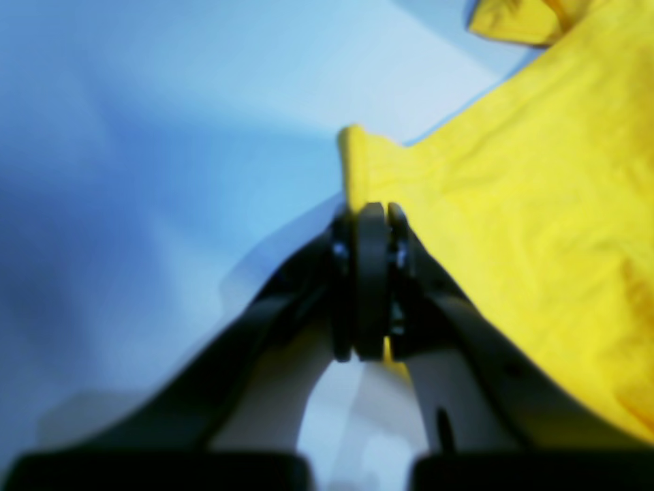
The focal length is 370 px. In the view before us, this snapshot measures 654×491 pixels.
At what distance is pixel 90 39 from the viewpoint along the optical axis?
0.850ft

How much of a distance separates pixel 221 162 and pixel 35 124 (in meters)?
0.119

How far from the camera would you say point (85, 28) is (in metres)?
0.262

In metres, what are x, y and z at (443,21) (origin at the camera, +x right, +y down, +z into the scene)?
(0.080, -0.154, 0.248)

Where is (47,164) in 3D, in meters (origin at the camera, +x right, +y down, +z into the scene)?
(-0.163, -0.048, 0.234)

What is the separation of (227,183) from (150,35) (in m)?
0.122

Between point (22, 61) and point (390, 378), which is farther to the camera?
point (22, 61)

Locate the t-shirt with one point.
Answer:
[569, 225]

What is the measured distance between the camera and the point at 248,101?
238 mm

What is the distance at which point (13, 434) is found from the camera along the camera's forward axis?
195mm

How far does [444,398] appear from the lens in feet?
0.247

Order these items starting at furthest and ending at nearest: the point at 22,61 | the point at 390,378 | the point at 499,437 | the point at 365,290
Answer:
1. the point at 22,61
2. the point at 390,378
3. the point at 365,290
4. the point at 499,437

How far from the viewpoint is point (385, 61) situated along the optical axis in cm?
24.1

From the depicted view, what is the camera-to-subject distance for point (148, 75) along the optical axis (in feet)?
0.814

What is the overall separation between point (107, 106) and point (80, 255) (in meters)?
0.095

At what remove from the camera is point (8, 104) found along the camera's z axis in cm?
24.8

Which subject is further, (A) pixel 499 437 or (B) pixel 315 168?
(B) pixel 315 168

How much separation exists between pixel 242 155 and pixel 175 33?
104mm
